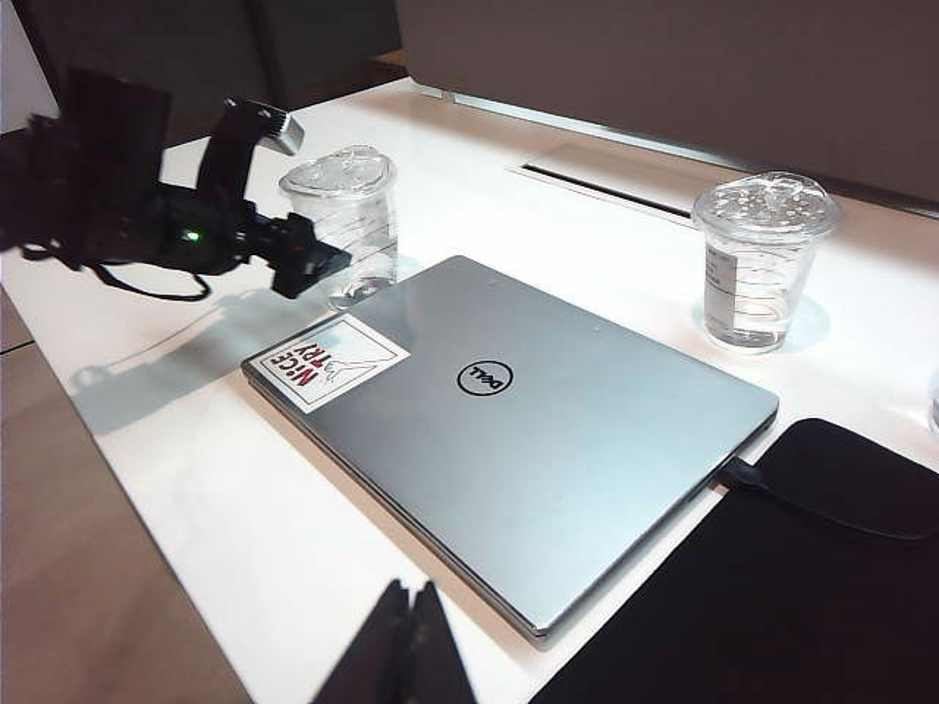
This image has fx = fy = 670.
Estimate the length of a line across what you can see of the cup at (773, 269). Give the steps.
True span ~ 12.4 cm
Endpoints: (762, 174), (782, 342)
Apparent span = sqrt((782 - 762)**2 + (342 - 174)**2) = 169 px
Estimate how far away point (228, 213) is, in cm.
47.6
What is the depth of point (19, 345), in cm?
180.3
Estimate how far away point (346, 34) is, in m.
2.811
